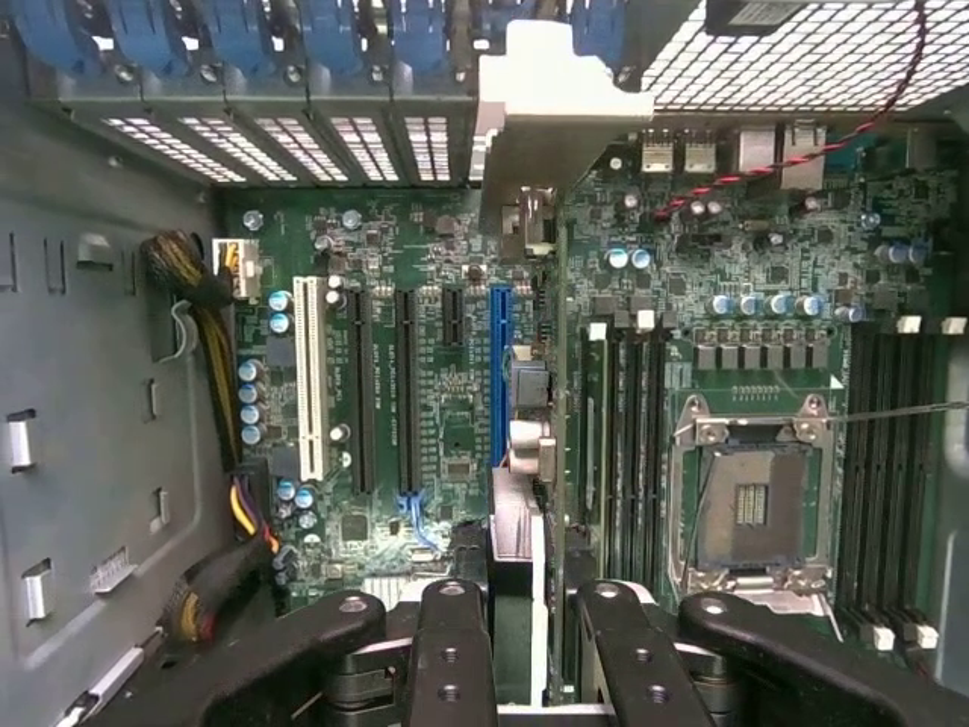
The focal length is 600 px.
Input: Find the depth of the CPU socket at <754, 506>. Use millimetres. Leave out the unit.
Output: 273
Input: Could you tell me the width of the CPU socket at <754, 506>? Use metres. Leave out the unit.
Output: 0.077
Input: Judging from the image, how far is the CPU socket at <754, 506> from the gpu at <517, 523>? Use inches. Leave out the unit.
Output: 7.3
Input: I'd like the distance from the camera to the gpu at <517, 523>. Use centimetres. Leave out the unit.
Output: 13.4
